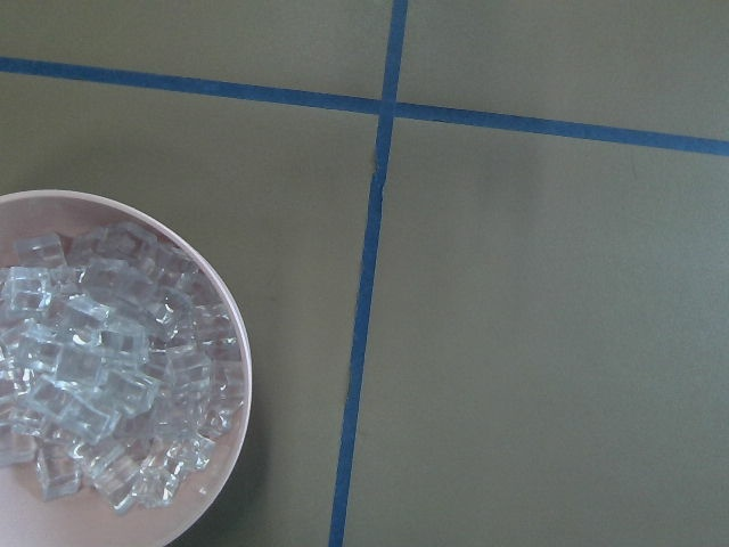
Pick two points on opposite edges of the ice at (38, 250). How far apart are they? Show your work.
True size: about 1.8 cm
Opposite edges: (36, 237), (42, 266)
Apparent size = sqrt((42 - 36)^2 + (266 - 237)^2) = 30 px
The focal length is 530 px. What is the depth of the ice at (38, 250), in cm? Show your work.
Distance from the camera = focal length * true size / apparent size = 530 * 1.8 / 30 = 31.8 cm
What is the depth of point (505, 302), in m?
0.367
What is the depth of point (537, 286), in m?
0.367
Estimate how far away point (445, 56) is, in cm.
35.9
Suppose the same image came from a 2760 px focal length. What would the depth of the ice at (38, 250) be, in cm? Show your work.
Distance from the camera = focal length * true size / apparent size = 2760 * 1.8 / 30 = 165.6 cm
